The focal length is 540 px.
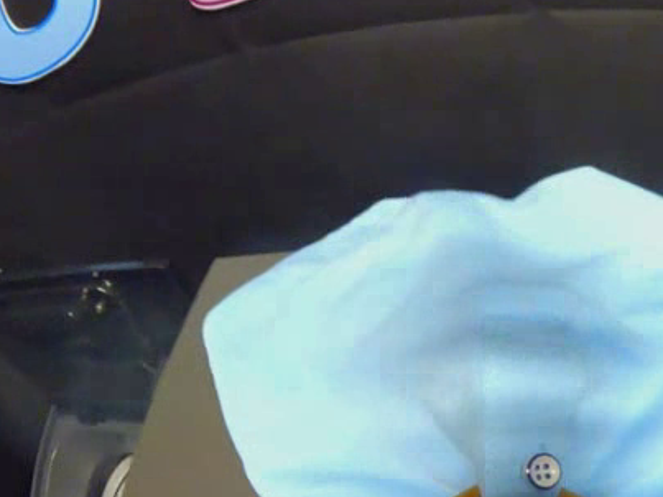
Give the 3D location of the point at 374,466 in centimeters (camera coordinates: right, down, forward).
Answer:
(1.1, 8.9, 18.1)

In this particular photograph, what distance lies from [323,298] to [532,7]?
434 mm

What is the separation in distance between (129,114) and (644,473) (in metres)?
0.720

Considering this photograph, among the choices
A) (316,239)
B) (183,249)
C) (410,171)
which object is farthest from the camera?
(183,249)

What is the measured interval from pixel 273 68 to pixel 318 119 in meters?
0.091

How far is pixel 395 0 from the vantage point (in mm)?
514

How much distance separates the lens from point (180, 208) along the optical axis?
0.779 m

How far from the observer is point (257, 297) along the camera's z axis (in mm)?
272

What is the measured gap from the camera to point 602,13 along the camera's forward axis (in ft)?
1.519

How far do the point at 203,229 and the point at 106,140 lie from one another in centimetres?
21.4

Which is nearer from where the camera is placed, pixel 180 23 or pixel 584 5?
pixel 584 5

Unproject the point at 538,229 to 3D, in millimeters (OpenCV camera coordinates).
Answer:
(94, -11, 233)

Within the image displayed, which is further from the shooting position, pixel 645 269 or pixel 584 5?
pixel 584 5

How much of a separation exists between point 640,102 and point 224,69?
0.492 metres

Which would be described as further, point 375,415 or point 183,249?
point 183,249

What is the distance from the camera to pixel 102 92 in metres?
0.658

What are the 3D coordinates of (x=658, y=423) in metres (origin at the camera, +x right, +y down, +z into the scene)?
(0.104, 0.068, 0.145)

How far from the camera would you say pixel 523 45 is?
515mm

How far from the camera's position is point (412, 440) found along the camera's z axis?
0.181 meters

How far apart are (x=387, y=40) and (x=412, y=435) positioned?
496 millimetres

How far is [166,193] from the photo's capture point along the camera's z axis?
761 millimetres

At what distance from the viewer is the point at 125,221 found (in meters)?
0.815

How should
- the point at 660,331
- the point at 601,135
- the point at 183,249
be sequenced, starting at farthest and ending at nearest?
1. the point at 183,249
2. the point at 601,135
3. the point at 660,331
